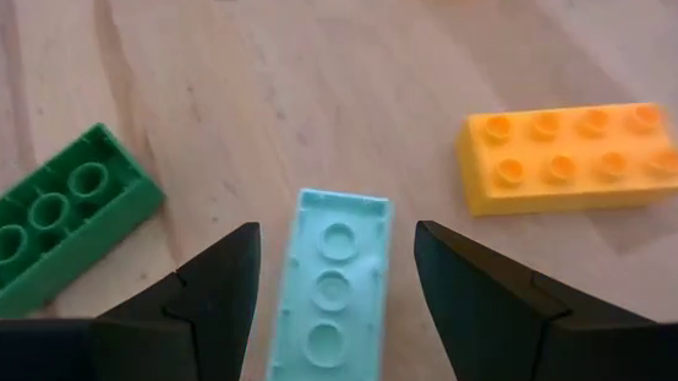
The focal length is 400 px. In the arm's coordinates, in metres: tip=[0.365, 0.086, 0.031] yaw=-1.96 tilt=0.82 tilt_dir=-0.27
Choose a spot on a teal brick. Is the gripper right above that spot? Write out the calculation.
Teal brick: pixel (324, 352)
Where the gripper would land: (339, 257)
Gap right in the picture ~ -0.006 m
Gap up in the picture ~ -0.028 m
Picture right, in the arm's axes = (cos(yaw), sin(yaw)) = (cos(-1.96), sin(-1.96)) = (-0.379, -0.925)
Picture up, in the arm's axes = (-sin(yaw), cos(yaw)) = (0.925, -0.379)
Move = gap right * picture right + gap up * picture up = -0.006 * (-0.379, -0.925) + (-0.028) * (0.925, -0.379) = (-0.024, 0.016) m
Target = tip + move = (0.365, 0.086) + (-0.024, 0.016) = (0.341, 0.102) m
Length of the move = sqrt((-0.024)**2 + 0.016**2) = 0.029 m
Lined up (within 0.02 m)? 0.029 >= 0.02, so no
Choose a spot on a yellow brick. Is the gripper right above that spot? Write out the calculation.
Yellow brick: pixel (561, 159)
Where the gripper would land: (339, 257)
Gap right in the picture ~ 0.074 m
Gap up in the picture ~ 0.028 m
Picture right, in the arm's axes = (cos(yaw), sin(yaw)) = (cos(-1.96), sin(-1.96)) = (-0.379, -0.925)
Picture up, in the arm's axes = (-sin(yaw), cos(yaw)) = (0.925, -0.379)
Move = gap right * picture right + gap up * picture up = 0.074 * (-0.379, -0.925) + 0.028 * (0.925, -0.379) = (-0.002, -0.079) m
Target = tip + move = (0.365, 0.086) + (-0.002, -0.079) = (0.363, 0.007) m
Length of the move = sqrt((-0.002)**2 + (-0.079)**2) = 0.079 m
Lined up (within 0.02 m)? 0.079 >= 0.02, so no
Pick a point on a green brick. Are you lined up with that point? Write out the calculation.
Green brick: pixel (31, 241)
Where the gripper would land: (339, 257)
Gap right in the picture ~ -0.100 m
Gap up in the picture ~ 0.003 m
Picture right, in the arm's axes = (cos(yaw), sin(yaw)) = (cos(-1.96), sin(-1.96)) = (-0.379, -0.925)
Picture up, in the arm's axes = (-sin(yaw), cos(yaw)) = (0.925, -0.379)
Move = gap right * picture right + gap up * picture up = -0.100 * (-0.379, -0.925) + 0.003 * (0.925, -0.379) = (0.041, 0.091) m
Target = tip + move = (0.365, 0.086) + (0.041, 0.091) = (0.406, 0.177) m
Length of the move = sqrt(0.041**2 + 0.091**2) = 0.100 m
Lined up (within 0.02 m)? 0.100 >= 0.02, so no
